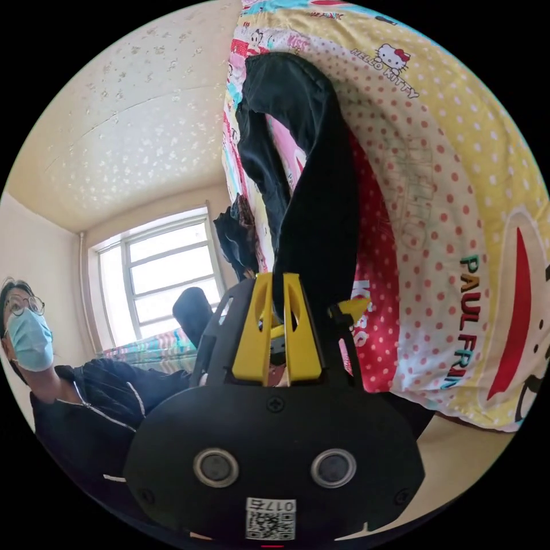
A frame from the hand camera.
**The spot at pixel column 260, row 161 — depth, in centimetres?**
46.4 cm.

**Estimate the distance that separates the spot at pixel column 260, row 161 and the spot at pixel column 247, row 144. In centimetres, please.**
9.1 cm.

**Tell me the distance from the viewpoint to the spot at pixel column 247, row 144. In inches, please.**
17.6 in.

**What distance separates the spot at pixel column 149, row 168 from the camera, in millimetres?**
1154 mm.

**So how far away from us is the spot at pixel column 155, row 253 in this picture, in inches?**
75.2 in.

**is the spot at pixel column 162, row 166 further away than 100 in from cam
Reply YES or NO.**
NO.

